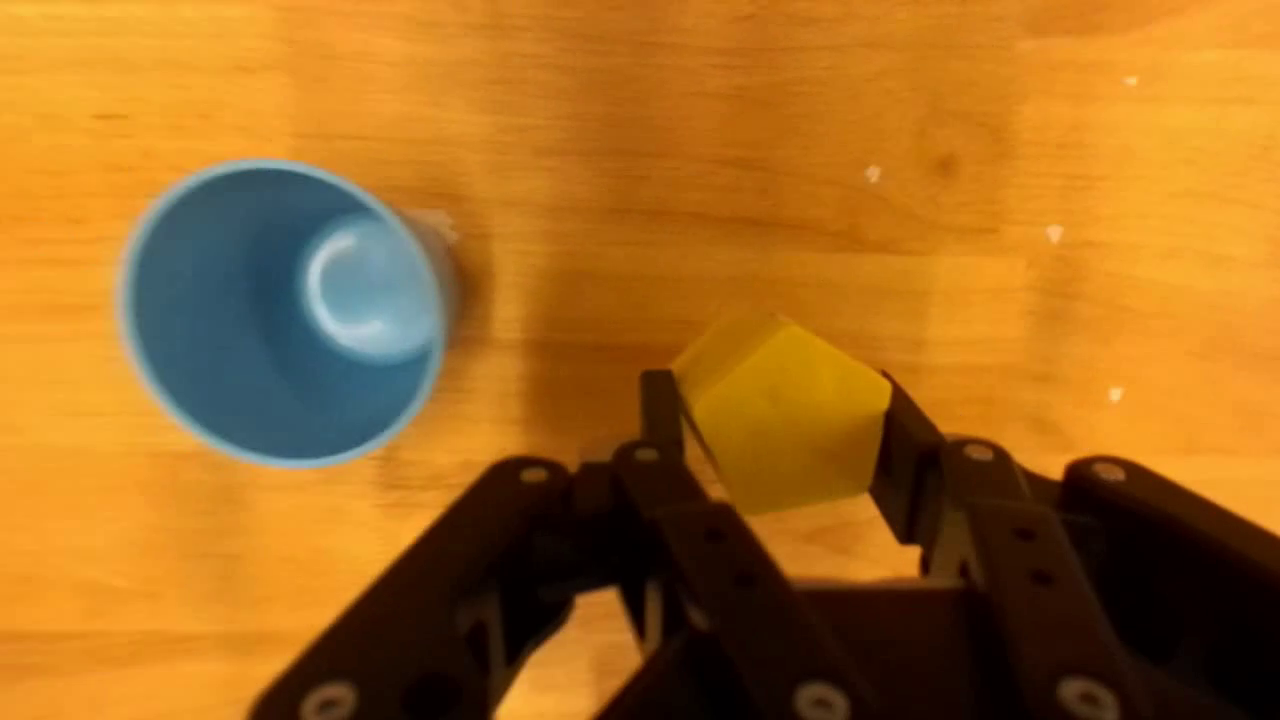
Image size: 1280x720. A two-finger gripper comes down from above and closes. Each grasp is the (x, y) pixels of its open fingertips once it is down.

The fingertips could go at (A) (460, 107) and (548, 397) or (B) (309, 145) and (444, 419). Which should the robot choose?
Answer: B

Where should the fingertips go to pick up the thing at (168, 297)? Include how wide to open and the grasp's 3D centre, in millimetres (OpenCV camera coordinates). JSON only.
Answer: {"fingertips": [[352, 167], [433, 403]], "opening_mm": 90, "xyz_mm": [-92, -27, 271]}

